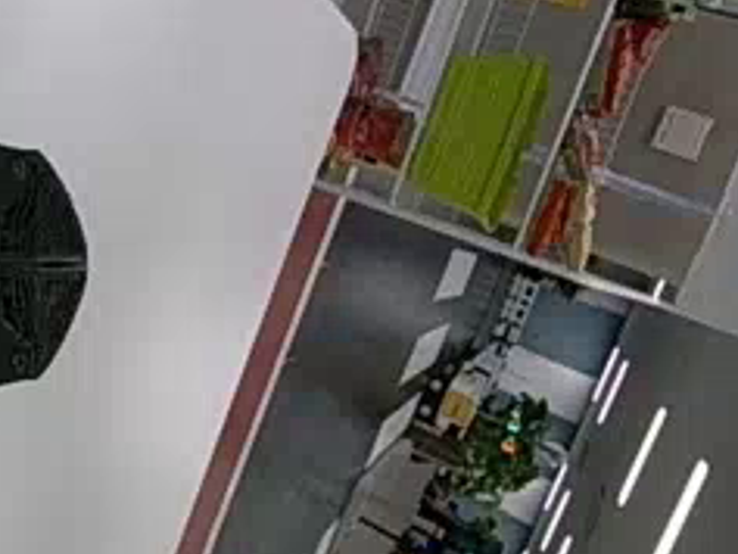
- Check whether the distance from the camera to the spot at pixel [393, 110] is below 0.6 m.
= nope
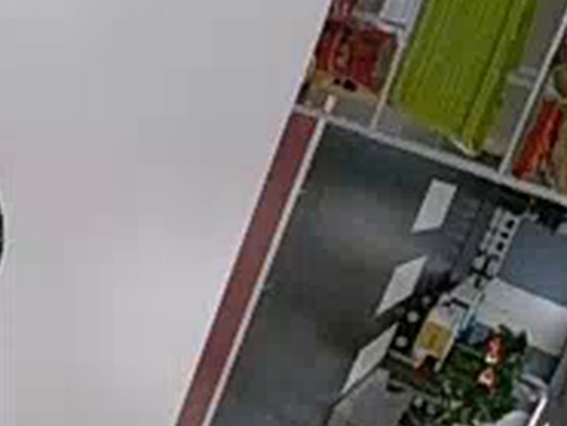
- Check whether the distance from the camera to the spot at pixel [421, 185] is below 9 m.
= yep
